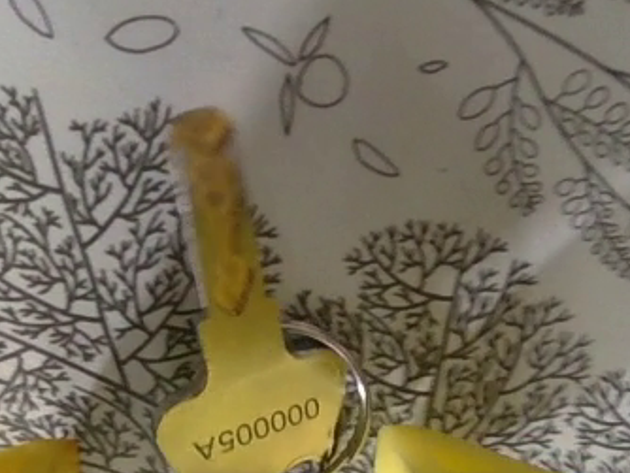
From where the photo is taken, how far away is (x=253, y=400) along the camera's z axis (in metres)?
0.091

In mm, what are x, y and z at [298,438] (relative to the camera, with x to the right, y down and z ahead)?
(-2, 25, 95)

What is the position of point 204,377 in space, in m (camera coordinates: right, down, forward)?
(-0.014, 0.017, 0.089)

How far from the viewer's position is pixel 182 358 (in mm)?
89

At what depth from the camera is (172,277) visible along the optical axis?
0.085 metres

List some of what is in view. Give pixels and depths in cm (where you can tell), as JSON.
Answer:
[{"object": "brass key", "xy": [249, 404], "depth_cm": 9.1}, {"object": "steel ring", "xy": [349, 407]}]

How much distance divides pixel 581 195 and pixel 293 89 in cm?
3.7

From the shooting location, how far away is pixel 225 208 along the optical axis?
0.275ft

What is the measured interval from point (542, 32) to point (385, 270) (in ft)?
0.105

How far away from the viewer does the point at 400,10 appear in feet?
0.262

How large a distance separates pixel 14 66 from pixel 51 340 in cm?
3.3

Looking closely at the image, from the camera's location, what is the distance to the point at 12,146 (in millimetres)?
77

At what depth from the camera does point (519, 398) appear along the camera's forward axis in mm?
99

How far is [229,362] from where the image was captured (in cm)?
8.9
